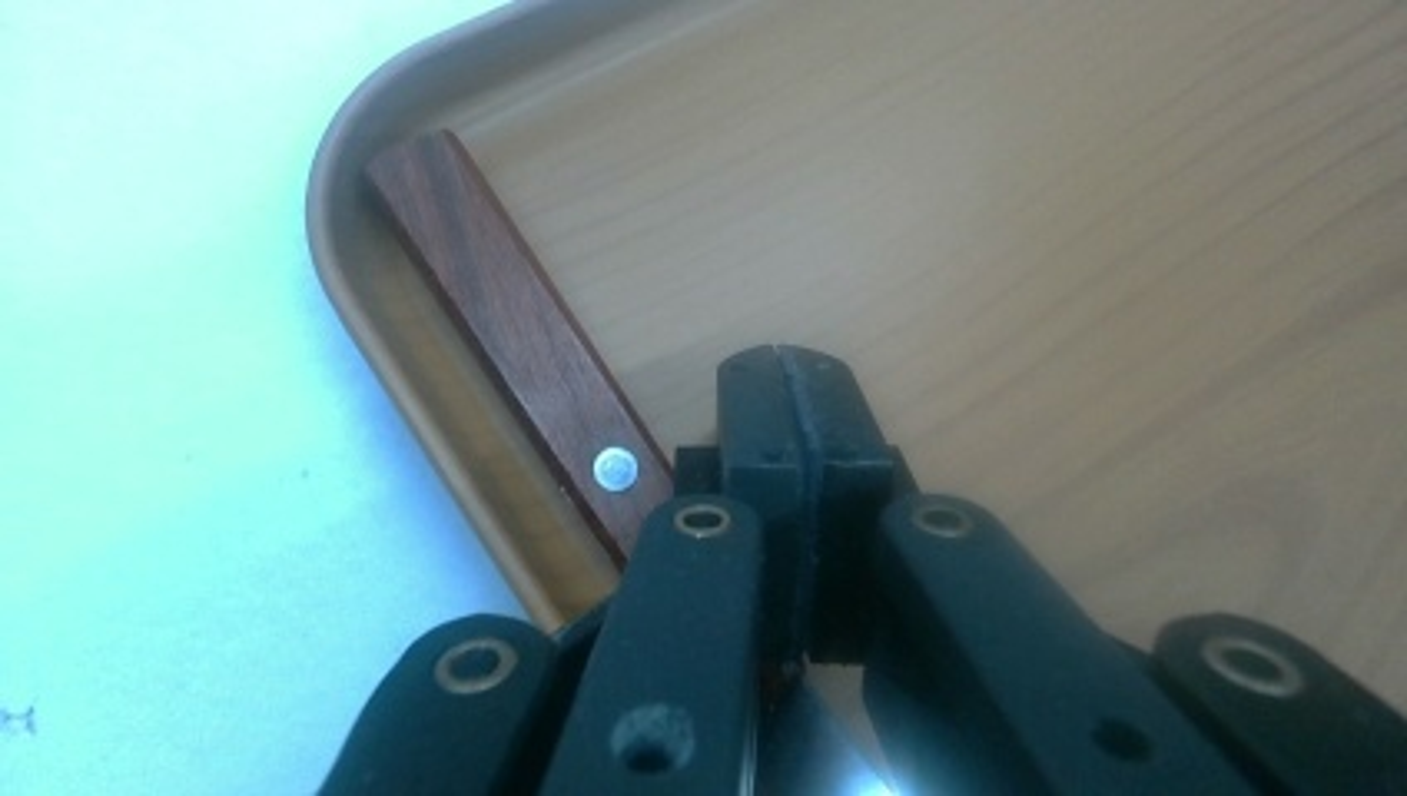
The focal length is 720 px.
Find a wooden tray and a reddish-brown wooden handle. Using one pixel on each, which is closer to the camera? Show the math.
Wooden tray: pixel (1046, 203), depth ~ 14.2 cm
Reddish-brown wooden handle: pixel (456, 230), depth ~ 10.6 cm
Depths: 10.6 < 14.2
Closer: reddish-brown wooden handle
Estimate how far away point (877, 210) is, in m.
0.136
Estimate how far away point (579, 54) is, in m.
0.132
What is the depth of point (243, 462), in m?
0.108
